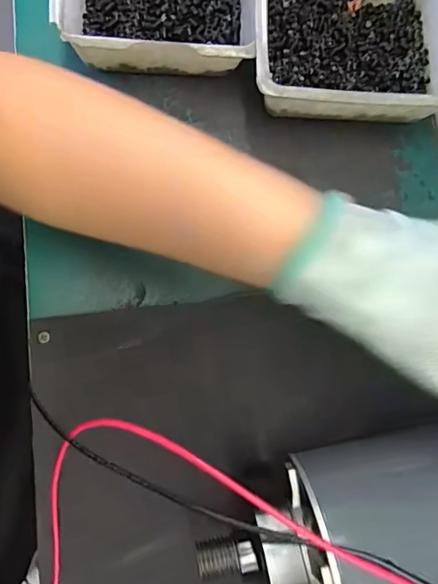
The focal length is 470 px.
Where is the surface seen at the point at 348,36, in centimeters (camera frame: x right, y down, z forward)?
(9.1, -18.4, 32.8)

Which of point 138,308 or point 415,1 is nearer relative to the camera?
point 138,308

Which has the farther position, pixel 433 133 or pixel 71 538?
pixel 433 133

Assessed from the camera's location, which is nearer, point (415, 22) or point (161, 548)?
point (161, 548)

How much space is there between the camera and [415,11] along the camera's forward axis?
343 mm

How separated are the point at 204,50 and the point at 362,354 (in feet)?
0.715

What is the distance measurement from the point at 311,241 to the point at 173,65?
208mm

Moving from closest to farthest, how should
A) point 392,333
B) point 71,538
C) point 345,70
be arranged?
point 392,333, point 71,538, point 345,70

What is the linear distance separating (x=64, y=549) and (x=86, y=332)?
128 mm

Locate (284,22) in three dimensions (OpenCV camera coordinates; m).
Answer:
(0.046, -0.191, 0.319)

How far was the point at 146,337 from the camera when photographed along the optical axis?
1.022 feet

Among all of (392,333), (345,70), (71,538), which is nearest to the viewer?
(392,333)

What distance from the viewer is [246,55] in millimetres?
287

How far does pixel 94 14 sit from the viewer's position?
0.315 metres

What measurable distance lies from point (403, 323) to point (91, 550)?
0.779 ft

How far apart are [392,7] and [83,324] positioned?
0.321 m

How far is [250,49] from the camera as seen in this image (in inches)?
11.22

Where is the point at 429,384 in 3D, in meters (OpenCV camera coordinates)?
(0.075, 0.032, 0.184)

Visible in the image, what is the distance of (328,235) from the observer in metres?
0.175

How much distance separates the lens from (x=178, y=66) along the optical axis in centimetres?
31.4

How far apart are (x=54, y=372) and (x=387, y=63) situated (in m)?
0.312

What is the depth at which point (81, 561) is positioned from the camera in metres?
0.295

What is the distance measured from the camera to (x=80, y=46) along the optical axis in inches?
11.02
